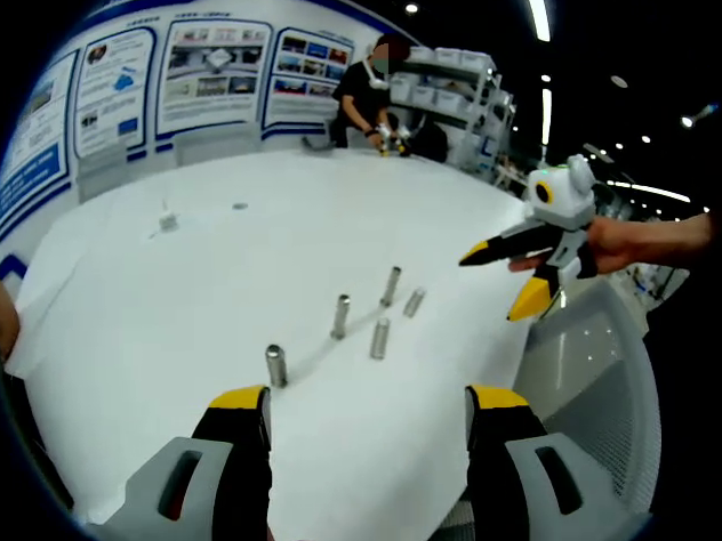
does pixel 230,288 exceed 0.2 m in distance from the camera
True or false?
true
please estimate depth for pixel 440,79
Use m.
2.79 m
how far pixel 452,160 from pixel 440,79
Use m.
2.00 m
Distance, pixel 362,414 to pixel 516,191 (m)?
6.20 m
